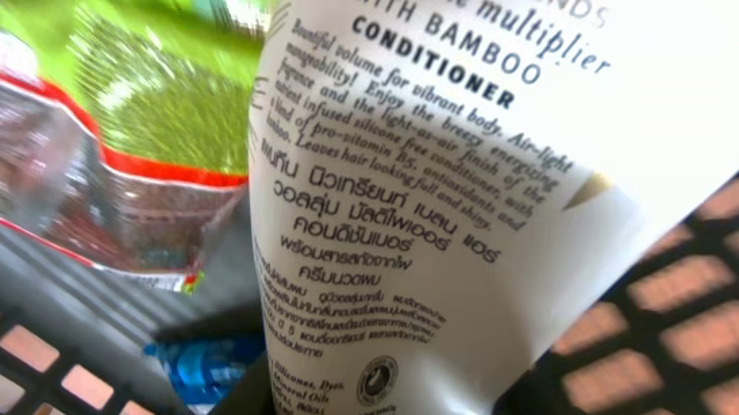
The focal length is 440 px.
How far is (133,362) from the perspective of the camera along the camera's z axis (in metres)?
0.255

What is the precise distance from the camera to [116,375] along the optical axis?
0.820 feet

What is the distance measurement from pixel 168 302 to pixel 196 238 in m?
0.070

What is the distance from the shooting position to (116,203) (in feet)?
0.530

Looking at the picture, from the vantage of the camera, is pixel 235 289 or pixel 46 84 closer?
pixel 46 84

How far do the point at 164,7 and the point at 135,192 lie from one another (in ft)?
0.227

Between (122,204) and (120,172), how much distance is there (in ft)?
0.059

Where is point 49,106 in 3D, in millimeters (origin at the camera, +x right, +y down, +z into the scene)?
(-101, -32, 140)

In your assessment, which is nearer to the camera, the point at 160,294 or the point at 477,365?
the point at 477,365

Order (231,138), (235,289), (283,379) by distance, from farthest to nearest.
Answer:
(235,289) > (231,138) > (283,379)

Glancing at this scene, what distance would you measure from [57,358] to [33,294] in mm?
37

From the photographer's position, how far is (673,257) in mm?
166

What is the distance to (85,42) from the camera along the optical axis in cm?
12.1

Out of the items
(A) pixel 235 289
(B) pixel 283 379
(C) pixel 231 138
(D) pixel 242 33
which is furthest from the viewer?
(A) pixel 235 289

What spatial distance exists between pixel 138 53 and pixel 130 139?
3.0 centimetres

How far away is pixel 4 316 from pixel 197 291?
0.095 m

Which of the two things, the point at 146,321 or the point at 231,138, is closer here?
the point at 231,138

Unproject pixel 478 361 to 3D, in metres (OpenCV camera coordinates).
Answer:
(0.017, 0.024, 0.066)

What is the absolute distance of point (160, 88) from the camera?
127 mm

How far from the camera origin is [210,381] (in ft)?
0.709

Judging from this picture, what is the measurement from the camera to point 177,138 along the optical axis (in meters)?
0.139

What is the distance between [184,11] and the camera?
0.115 m

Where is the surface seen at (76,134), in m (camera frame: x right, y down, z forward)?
(-0.096, -0.024, 0.145)
